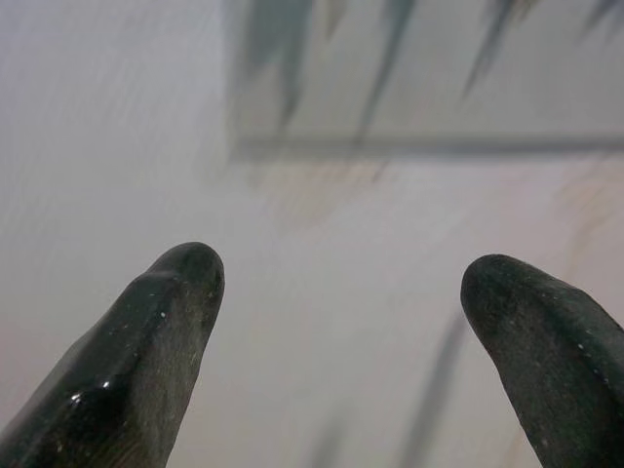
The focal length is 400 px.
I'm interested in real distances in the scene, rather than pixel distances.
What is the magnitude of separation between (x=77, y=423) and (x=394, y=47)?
0.230 m

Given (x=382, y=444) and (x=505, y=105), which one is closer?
(x=505, y=105)

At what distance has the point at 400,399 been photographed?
0.373m

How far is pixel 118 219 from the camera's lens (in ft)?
0.809

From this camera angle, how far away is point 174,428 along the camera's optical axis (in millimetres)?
75

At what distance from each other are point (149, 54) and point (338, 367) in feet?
0.880

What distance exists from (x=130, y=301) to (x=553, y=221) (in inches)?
12.90

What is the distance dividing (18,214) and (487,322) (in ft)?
0.852

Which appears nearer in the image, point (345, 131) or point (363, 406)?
point (345, 131)

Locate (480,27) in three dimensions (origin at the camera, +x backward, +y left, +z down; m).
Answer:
(-0.229, -0.096, -0.118)

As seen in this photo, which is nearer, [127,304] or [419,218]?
[127,304]

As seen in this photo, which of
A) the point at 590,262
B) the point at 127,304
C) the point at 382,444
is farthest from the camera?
the point at 382,444

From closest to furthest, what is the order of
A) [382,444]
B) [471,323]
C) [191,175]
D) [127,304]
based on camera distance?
1. [127,304]
2. [471,323]
3. [191,175]
4. [382,444]

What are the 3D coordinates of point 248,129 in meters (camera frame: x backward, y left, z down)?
(-0.234, 0.039, -0.060)

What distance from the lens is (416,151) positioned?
26.0 cm

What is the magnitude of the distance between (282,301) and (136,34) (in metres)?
0.191

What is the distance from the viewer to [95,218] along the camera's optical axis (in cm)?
24.4

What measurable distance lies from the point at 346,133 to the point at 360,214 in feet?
0.192

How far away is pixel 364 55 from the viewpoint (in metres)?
0.226

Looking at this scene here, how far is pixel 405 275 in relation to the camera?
12.08 inches

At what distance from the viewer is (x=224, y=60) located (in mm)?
216

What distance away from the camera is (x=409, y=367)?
35.4 cm

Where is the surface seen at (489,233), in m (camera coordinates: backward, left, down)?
(-0.304, -0.134, 0.001)
